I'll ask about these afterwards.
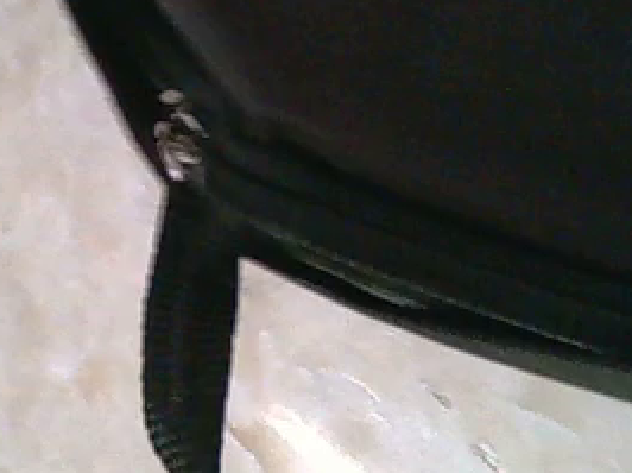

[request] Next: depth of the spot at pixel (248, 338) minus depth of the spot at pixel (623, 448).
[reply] 50 mm
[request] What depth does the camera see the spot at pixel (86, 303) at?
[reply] 280 mm
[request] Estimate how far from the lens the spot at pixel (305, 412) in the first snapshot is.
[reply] 237 mm
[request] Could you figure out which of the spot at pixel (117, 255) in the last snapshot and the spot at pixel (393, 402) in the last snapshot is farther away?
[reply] the spot at pixel (117, 255) in the last snapshot
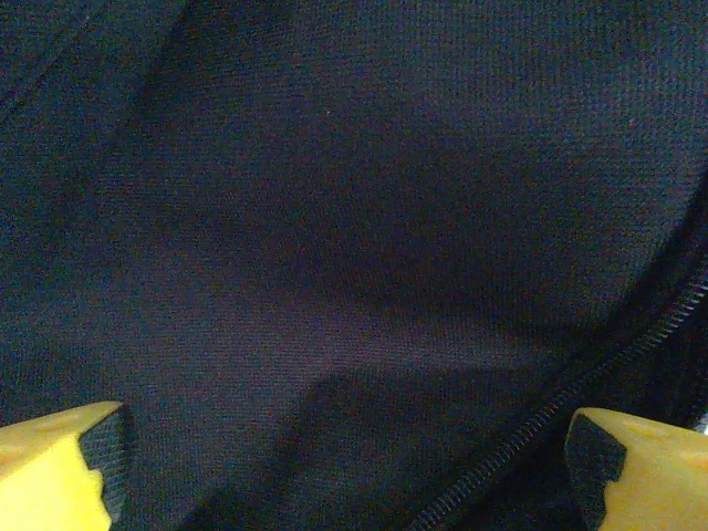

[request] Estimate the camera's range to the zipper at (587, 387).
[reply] 106 mm
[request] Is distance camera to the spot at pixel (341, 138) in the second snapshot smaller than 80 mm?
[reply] nope
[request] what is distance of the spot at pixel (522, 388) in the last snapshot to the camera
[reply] 116 mm
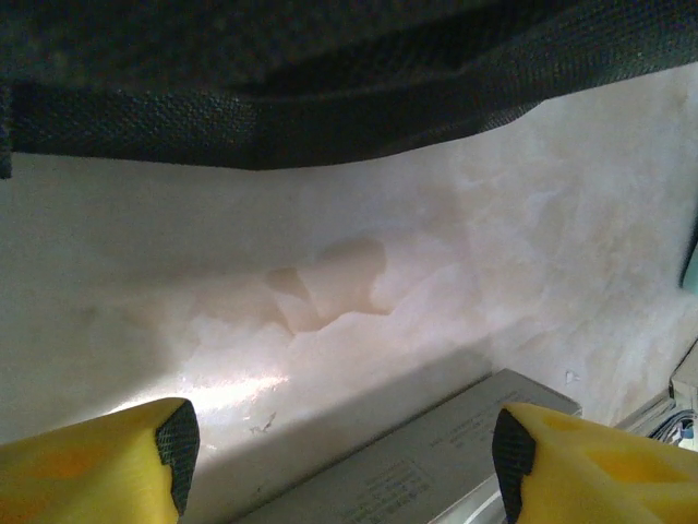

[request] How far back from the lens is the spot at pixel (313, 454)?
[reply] 137 mm
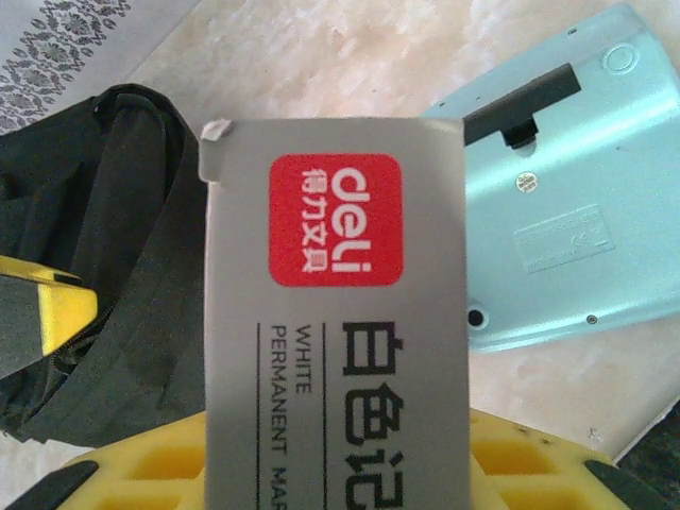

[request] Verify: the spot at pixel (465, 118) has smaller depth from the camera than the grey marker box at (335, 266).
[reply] nope
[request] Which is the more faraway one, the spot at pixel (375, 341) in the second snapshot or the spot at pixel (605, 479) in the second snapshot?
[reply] the spot at pixel (375, 341) in the second snapshot
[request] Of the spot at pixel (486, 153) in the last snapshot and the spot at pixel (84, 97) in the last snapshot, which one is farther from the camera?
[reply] the spot at pixel (84, 97) in the last snapshot
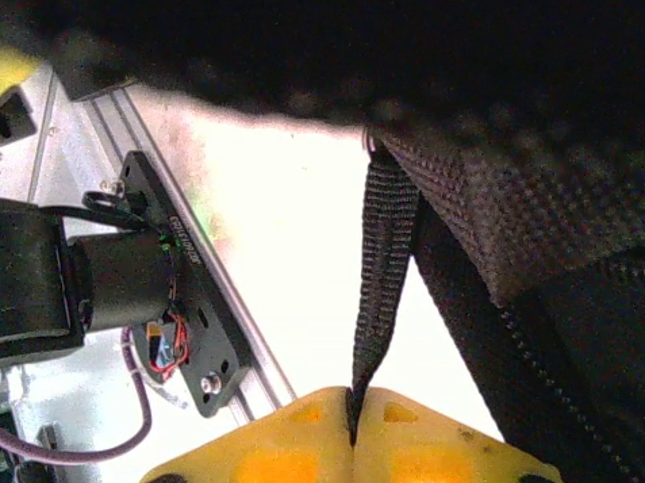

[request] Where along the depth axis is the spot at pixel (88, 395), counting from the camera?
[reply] 552 mm
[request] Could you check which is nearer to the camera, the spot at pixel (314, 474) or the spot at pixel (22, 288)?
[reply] the spot at pixel (314, 474)
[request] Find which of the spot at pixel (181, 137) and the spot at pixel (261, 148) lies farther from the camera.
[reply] the spot at pixel (181, 137)
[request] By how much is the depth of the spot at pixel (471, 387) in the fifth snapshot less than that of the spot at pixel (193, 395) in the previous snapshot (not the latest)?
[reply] 91 mm
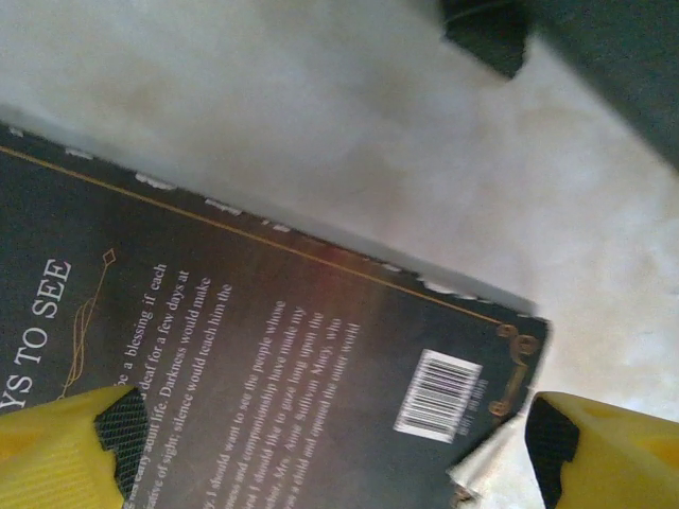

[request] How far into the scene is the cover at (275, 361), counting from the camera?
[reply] 131 mm
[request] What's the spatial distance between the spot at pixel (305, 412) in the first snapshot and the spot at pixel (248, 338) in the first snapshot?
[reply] 25 mm
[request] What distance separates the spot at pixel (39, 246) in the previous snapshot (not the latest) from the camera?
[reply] 296 mm
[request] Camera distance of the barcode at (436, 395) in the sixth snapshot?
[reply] 147 mm
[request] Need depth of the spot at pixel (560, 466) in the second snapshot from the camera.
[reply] 110 mm
